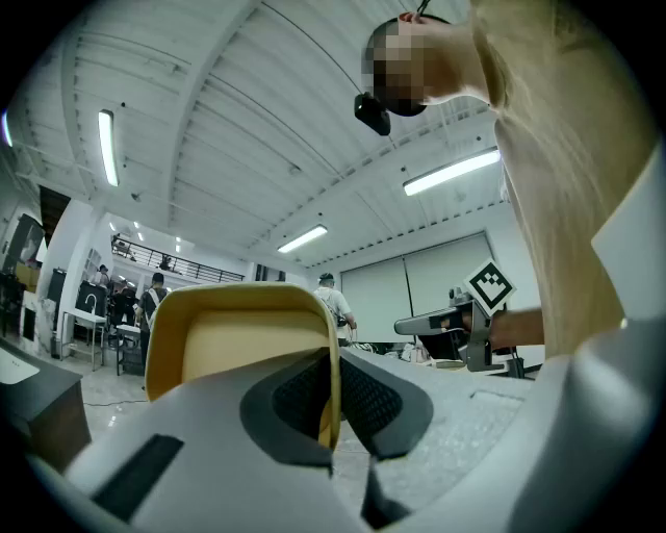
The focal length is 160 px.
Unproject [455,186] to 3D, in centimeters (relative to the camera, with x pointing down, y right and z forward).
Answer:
(-114.9, 178.3, 177.0)

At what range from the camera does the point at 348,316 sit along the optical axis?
67.84 inches

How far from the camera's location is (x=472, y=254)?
7.598 feet

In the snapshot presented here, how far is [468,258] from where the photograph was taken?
234.8cm

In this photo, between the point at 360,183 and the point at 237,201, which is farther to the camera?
the point at 237,201

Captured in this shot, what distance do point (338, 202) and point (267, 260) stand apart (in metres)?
2.465

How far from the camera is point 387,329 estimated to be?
294.8 centimetres

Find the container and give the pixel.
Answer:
(234, 337)

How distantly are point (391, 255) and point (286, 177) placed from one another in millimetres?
2490

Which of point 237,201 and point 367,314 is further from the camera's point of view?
point 367,314

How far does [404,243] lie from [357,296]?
158.2cm

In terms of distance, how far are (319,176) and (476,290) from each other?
6.628 feet

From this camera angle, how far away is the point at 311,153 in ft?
4.918

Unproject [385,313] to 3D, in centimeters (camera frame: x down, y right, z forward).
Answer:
(98.0, 111.7, 306.9)

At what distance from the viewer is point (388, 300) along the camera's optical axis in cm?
311.0

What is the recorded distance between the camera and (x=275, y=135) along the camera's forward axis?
4.160 feet

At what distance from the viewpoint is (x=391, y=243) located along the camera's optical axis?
126.20 inches
